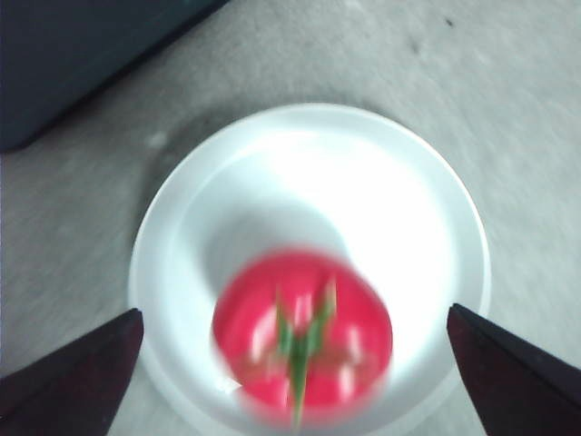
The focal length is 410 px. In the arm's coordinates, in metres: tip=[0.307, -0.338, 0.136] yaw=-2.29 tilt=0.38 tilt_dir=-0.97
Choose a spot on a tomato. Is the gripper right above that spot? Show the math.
Tomato: pixel (303, 338)
Where the gripper would land: (289, 293)
Gap right in the image ≈ 0.006 m
Gap up in the image ≈ -0.017 m
Image right, in the arm's axes = (cos(yaw), sin(yaw)) = (cos(-2.29), sin(-2.29)) = (-0.659, -0.752)
Image up, in the arm's axes = (-sin(yaw), cos(yaw)) = (0.752, -0.659)
Move = gap right × image right + gap up × image up = 0.006 × (-0.659, -0.752) + (-0.017) × (0.752, -0.659) = (-0.017, 0.007) m
Target = tip + move = (0.307, -0.338) + (-0.017, 0.007) = (0.290, -0.331) m
Length of the move = √((-0.017)² + 0.007²) = 0.018 m
Lined up (within 0.02 m)? 0.018 < 0.02, so yes
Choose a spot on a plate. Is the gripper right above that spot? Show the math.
Plate: pixel (362, 191)
Where the gripper would land: (289, 293)
Gap right in the image ≈ 0.044 m
Gap up in the image ≈ 0.045 m
Image right, in the arm's axes = (cos(yaw), sin(yaw)) = (cos(-2.29), sin(-2.29)) = (-0.659, -0.752)
Image up, in the arm's axes = (-sin(yaw), cos(yaw)) = (0.752, -0.659)
Move = gap right × image right + gap up × image up = 0.044 × (-0.659, -0.752) + 0.045 × (0.752, -0.659) = (0.005, -0.063) m
Target = tip + move = (0.307, -0.338) + (0.005, -0.063) = (0.312, -0.401) m
Length of the move = √(0.005² + (-0.063)²) = 0.063 m
Lined up (within 0.02 m)? 0.063 ≥ 0.02, so no
